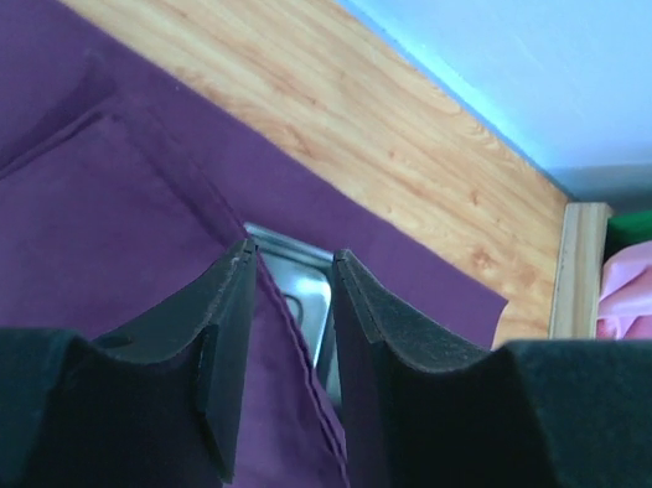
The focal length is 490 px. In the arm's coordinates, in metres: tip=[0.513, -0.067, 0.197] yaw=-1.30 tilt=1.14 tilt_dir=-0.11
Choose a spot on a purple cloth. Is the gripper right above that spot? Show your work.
Purple cloth: at (70, 183)
Where the gripper would land: (105, 252)
Offset right in the picture ≈ -0.024 m
Offset up in the picture ≈ 0.039 m
Picture right, in the arm's axes = (cos(yaw), sin(yaw)) = (cos(-1.30), sin(-1.30)) = (0.267, -0.964)
Picture up, in the arm's axes = (-sin(yaw), cos(yaw)) = (0.964, 0.267)
Move = offset right × picture right + offset up × picture up = -0.024 × (0.267, -0.964) + 0.039 × (0.964, 0.267) = (0.031, 0.034) m
Goal = tip + move = (0.513, -0.067) + (0.031, 0.034) = (0.544, -0.033) m
Length of the move = √(0.031² + 0.034²) = 0.046 m
Lined up (within 0.02 m)? 0.046 ≥ 0.02, so no
